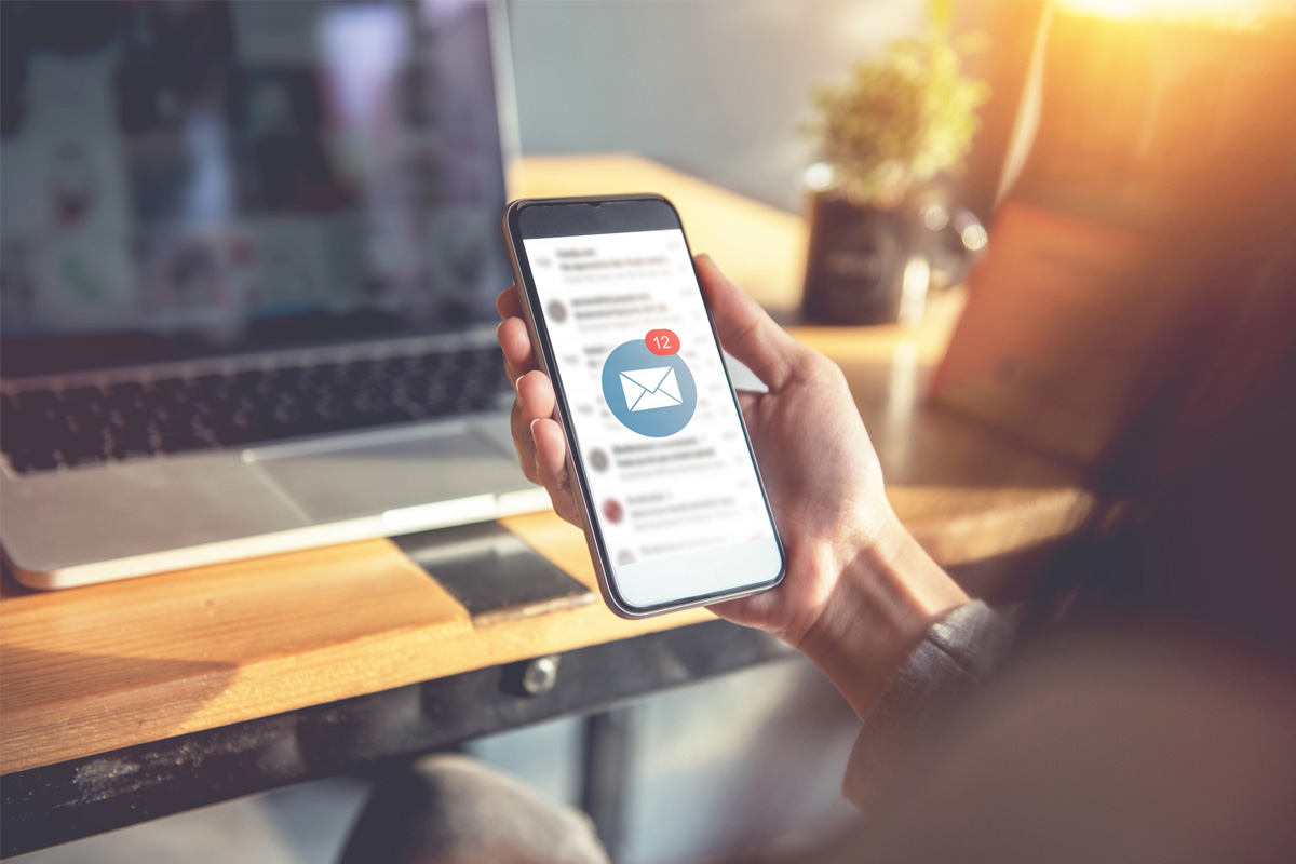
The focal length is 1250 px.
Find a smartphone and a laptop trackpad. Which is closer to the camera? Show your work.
Smartphone: at (644, 404), depth ≈ 41.9 cm
Laptop trackpad: at (389, 473), depth ≈ 49.5 cm
Compare the depths: 41.9 < 49.5
Closer: smartphone
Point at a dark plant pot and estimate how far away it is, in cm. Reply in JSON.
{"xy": [882, 255], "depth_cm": 69.2}
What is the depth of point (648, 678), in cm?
47.0
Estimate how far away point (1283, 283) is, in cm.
27.7
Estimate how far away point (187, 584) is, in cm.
42.5
